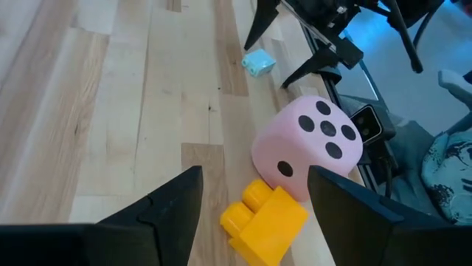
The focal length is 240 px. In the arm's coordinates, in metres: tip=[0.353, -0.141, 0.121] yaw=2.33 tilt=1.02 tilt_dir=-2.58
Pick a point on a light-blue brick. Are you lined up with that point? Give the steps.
Light-blue brick: at (257, 63)
Going straight down, the gripper lands at: (204, 240)
Offset right in the picture ≈ 0.051 m
Offset up in the picture ≈ 0.233 m
Picture right, in the arm's axes = (cos(yaw), sin(yaw)) = (cos(2.33), sin(2.33)) = (-0.688, 0.725)
Picture up, in the arm's axes = (-sin(yaw), cos(yaw)) = (-0.725, -0.688)
Move = offset right × picture right + offset up × picture up = 0.051 × (-0.688, 0.725) + 0.233 × (-0.725, -0.688) = (-0.204, -0.123) m
New position = tip + move = (0.353, -0.141) + (-0.204, -0.123) = (0.149, -0.264) m
Distance to move = √((-0.204)² + (-0.123)²) = 0.238 m
Lined up (within 0.02 m)? 0.238 ≥ 0.02, so no
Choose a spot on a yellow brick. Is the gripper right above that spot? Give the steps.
Yellow brick: at (263, 220)
Going straight down, the gripper lands at: (204, 240)
Offset right in the picture ≈ 0.044 m
Offset up in the picture ≈ 0.013 m
Picture right, in the arm's axes = (cos(yaw), sin(yaw)) = (cos(2.33), sin(2.33)) = (-0.688, 0.725)
Picture up, in the arm's axes = (-sin(yaw), cos(yaw)) = (-0.725, -0.688)
Move = offset right × picture right + offset up × picture up = 0.044 × (-0.688, 0.725) + 0.013 × (-0.725, -0.688) = (-0.040, 0.023) m
New position = tip + move = (0.353, -0.141) + (-0.040, 0.023) = (0.313, -0.118) m
Distance to move = √((-0.040)² + 0.023²) = 0.046 m
Lined up (within 0.02 m)? 0.046 ≥ 0.02, so no
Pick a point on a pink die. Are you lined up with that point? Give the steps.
Pink die: at (308, 145)
Going straight down, the gripper lands at: (204, 240)
Offset right in the picture ≈ 0.068 m
Offset up in the picture ≈ 0.063 m
Picture right, in the arm's axes = (cos(yaw), sin(yaw)) = (cos(2.33), sin(2.33)) = (-0.688, 0.725)
Picture up, in the arm's axes = (-sin(yaw), cos(yaw)) = (-0.725, -0.688)
Move = offset right × picture right + offset up × picture up = 0.068 × (-0.688, 0.725) + 0.063 × (-0.725, -0.688) = (-0.092, 0.006) m
New position = tip + move = (0.353, -0.141) + (-0.092, 0.006) = (0.261, -0.135) m
Distance to move = √((-0.092)² + 0.006²) = 0.092 m
Lined up (within 0.02 m)? 0.092 ≥ 0.02, so no
